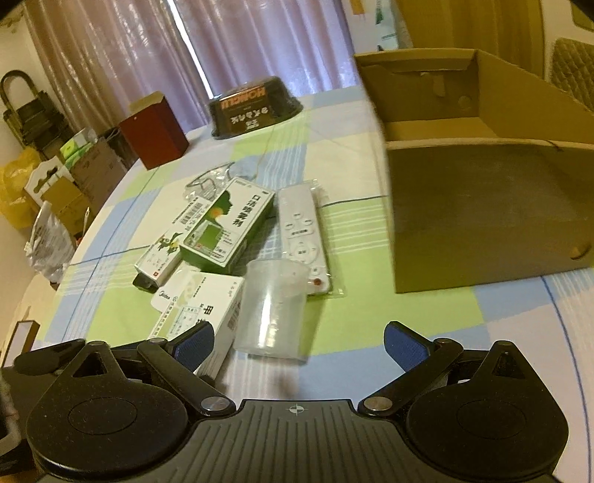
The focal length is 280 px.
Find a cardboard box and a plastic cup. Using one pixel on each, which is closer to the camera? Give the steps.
Cardboard box: pixel (487, 183), depth ~ 12.3 cm
Plastic cup: pixel (275, 285), depth ~ 21.4 cm
Compare the depths: 12.3 < 21.4
Answer: cardboard box
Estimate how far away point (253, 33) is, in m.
1.065
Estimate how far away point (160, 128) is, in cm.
49.8
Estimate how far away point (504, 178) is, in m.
0.117
